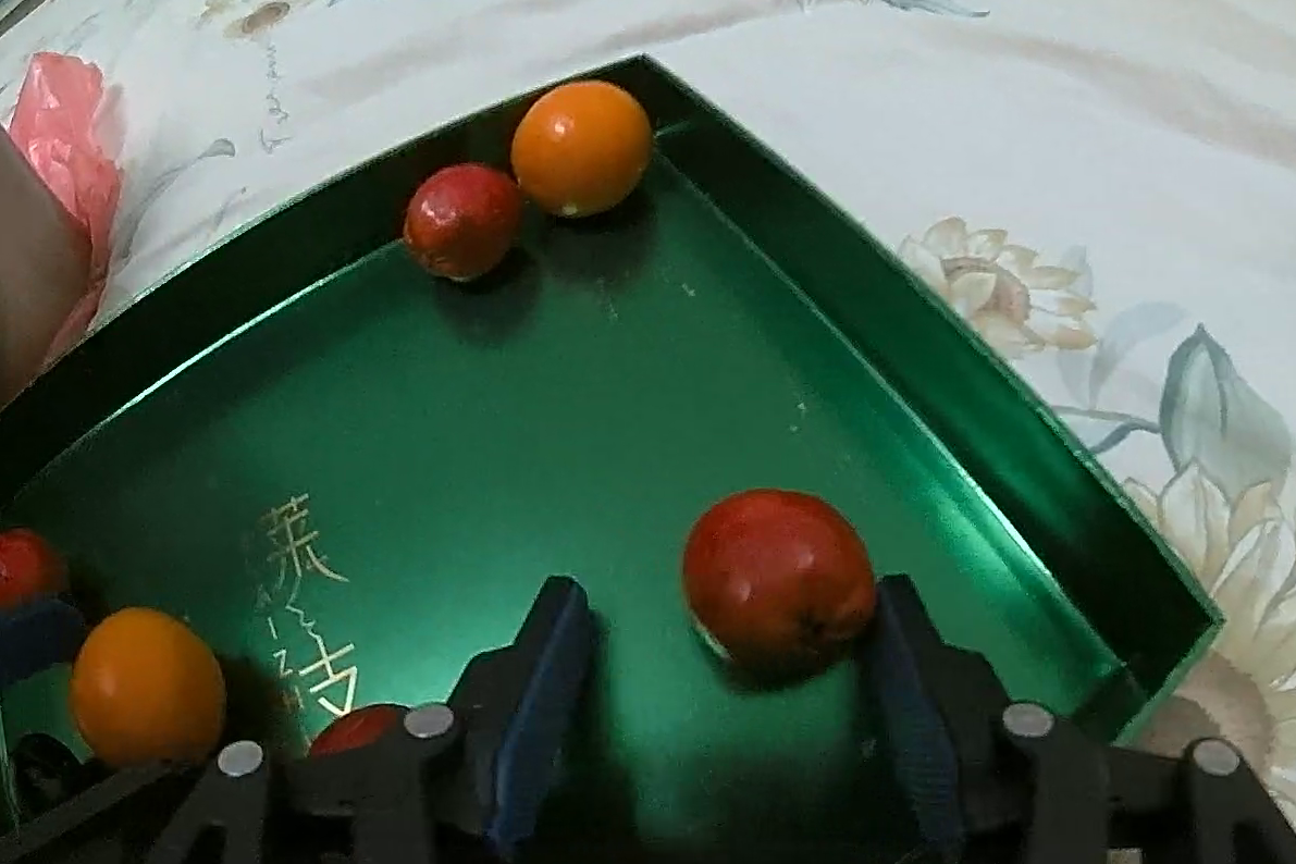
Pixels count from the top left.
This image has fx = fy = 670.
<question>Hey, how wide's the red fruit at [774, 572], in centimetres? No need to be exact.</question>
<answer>Approximately 3 centimetres.</answer>
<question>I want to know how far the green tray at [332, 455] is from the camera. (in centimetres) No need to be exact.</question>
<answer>Approximately 15 centimetres.</answer>
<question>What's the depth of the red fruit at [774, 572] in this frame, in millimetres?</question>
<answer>Approximately 104 millimetres.</answer>
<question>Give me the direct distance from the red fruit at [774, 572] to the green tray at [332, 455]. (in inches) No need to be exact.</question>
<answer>Approximately 5 inches.</answer>
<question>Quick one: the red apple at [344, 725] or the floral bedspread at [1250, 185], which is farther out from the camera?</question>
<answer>The floral bedspread.</answer>
